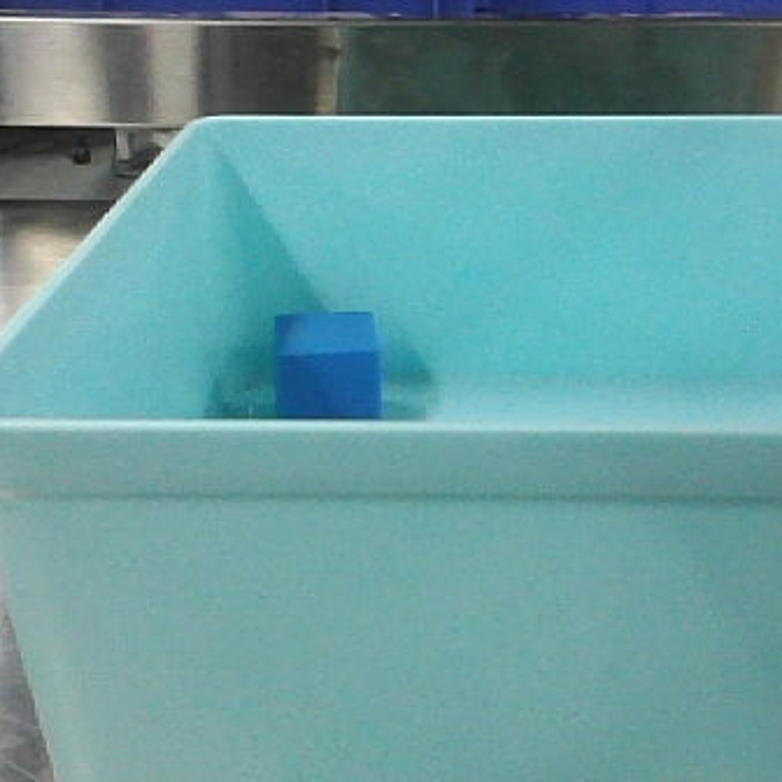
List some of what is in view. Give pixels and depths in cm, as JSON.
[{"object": "blue foam cube", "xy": [331, 364], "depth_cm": 37.7}]
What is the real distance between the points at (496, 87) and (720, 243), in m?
0.25
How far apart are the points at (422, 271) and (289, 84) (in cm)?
25.1
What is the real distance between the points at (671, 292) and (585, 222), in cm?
4.1
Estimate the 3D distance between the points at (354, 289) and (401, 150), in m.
0.06
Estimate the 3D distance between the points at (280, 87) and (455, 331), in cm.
26.2
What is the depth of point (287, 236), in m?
0.42
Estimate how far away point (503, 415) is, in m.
0.41
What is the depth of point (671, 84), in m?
0.62
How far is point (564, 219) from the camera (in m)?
0.41
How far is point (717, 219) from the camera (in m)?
0.41
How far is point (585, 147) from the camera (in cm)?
40.5
